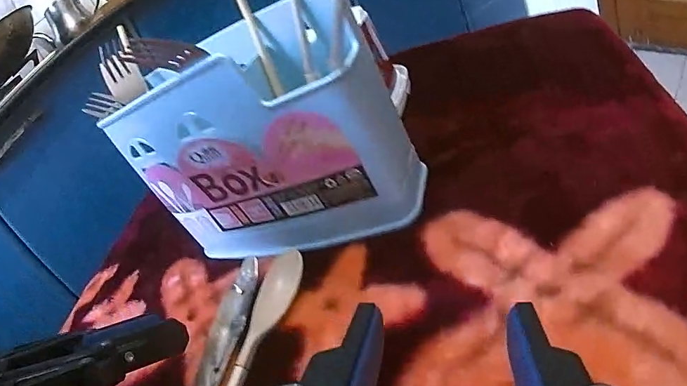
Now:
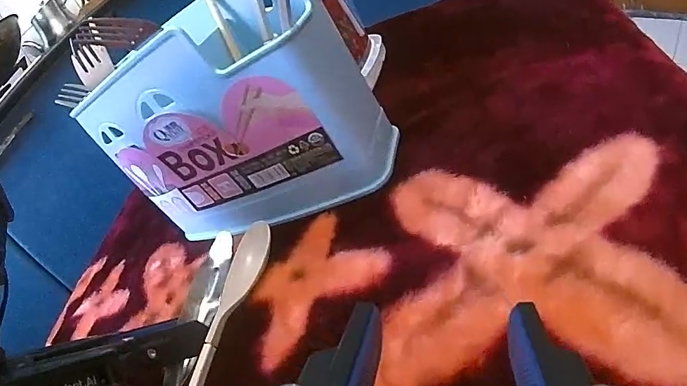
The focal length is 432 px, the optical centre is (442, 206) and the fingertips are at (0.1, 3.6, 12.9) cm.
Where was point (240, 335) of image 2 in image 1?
[272, 360]
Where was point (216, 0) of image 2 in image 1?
[257, 26]
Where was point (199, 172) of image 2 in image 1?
[231, 195]
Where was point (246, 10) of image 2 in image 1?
[288, 41]
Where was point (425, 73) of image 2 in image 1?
[451, 110]
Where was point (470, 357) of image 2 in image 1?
out of view
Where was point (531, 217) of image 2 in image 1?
[557, 263]
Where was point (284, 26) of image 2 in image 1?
[333, 64]
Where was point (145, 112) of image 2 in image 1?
[181, 133]
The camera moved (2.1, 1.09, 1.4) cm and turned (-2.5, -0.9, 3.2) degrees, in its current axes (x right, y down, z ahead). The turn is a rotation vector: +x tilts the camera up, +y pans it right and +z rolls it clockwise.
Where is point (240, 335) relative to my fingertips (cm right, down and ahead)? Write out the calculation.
Match in image 1: (272, 360)
Lens distortion: too large to triangulate
Depth ≈ 19.8 cm
Right of the camera ≈ -10.4 cm
Down from the camera ≈ 6.7 cm
Offset = (right, down, depth) - fingertips = (-10.4, 6.7, 19.8) - (0.1, 3.6, 12.9) = (-10.5, 3.1, 6.9) cm
Would closing now pinch that exact spot? no
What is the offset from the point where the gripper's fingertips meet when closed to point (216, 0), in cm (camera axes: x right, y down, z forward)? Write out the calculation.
Match in image 1: (257, 26)
Lens distortion: too large to triangulate
Depth ≈ 21.2 cm
Right of the camera ≈ -13.6 cm
Down from the camera ≈ -12.4 cm
Offset = (right, down, depth) - fingertips = (-13.6, -12.4, 21.2) - (0.1, 3.6, 12.9) = (-13.7, -16.0, 8.3) cm
Would closing now pinch that exact spot? no
